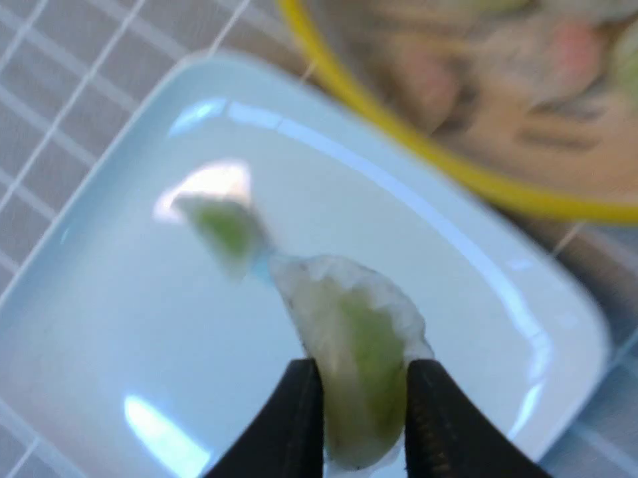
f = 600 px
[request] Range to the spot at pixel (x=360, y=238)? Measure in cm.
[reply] 28.2 cm
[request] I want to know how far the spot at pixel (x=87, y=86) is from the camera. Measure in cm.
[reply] 32.4 cm
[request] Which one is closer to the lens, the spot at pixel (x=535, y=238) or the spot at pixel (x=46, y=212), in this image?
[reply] the spot at pixel (x=535, y=238)
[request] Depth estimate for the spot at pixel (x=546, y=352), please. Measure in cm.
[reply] 25.2 cm
